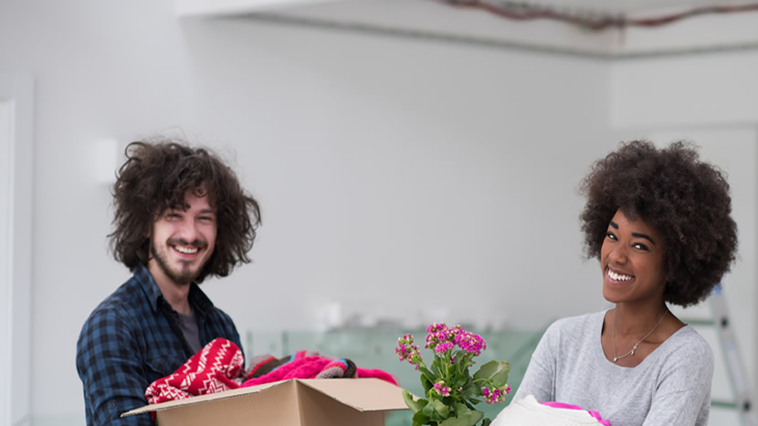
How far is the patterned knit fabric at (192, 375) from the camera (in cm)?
417.0
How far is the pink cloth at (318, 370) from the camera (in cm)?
415.9
